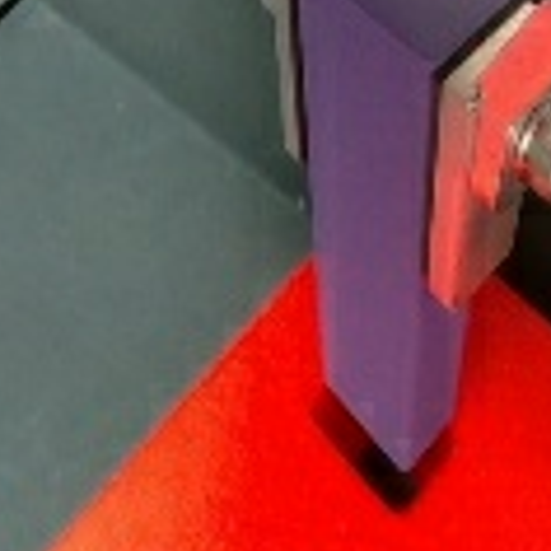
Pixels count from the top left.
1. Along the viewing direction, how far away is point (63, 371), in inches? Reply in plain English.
Relative to the camera, point (63, 371) sits at a depth of 11.2 inches.
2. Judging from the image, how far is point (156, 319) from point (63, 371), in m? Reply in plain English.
Point (156, 319) and point (63, 371) are 0.037 meters apart.
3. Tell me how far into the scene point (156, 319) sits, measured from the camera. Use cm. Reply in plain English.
The distance between the lens and point (156, 319) is 28.8 centimeters.
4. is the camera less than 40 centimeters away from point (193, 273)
Yes
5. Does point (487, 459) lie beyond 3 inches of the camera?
Yes
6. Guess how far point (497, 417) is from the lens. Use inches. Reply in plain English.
The estimated depth of point (497, 417) from the camera is 7.5 inches.
